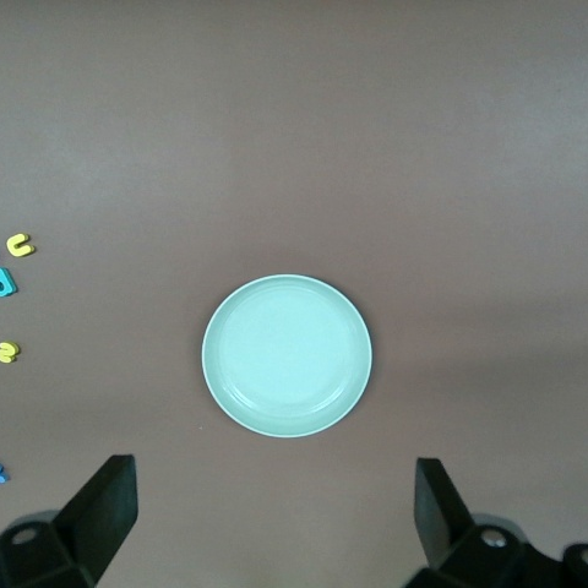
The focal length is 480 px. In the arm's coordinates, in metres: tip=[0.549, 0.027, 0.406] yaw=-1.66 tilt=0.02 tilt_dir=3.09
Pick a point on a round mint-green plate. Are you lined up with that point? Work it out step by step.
Round mint-green plate: at (286, 343)
Where the gripper would land: (299, 299)
Error right in the image ≈ -0.017 m
Error up in the image ≈ -0.055 m
Image right, in the arm's axes = (cos(yaw), sin(yaw)) = (cos(-1.66), sin(-1.66)) = (-0.089, -0.996)
Image up, in the arm's axes = (-sin(yaw), cos(yaw)) = (0.996, -0.089)
Move = error right × image right + error up × image up = -0.017 × (-0.089, -0.996) + (-0.055) × (0.996, -0.089) = (-0.053, 0.022) m
New position = tip + move = (0.549, 0.027) + (-0.053, 0.022) = (0.496, 0.049) m
Length of the move = √((-0.053)² + 0.022²) = 0.057 m
Lined up (within 0.02 m)? 0.057 ≥ 0.02, so no
